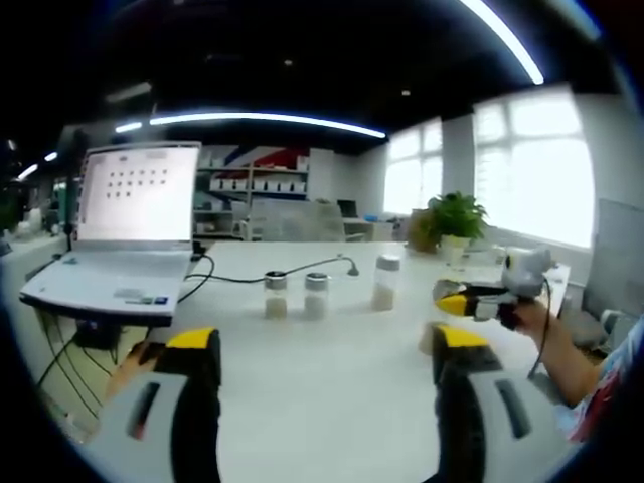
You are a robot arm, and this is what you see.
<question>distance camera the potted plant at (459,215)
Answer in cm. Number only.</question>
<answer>92.1</answer>
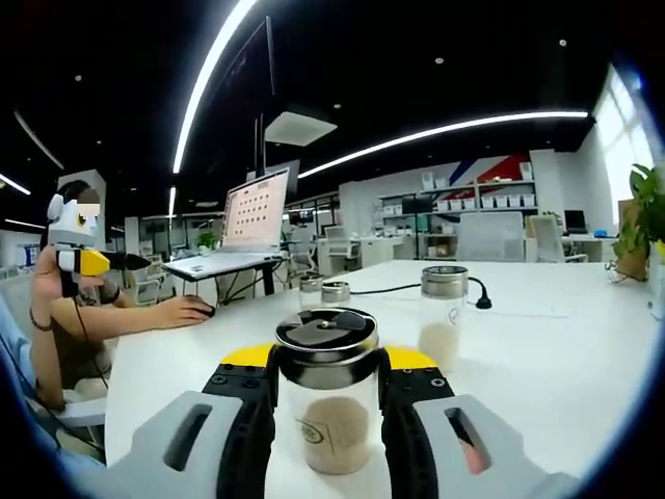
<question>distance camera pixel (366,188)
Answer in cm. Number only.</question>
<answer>564.4</answer>
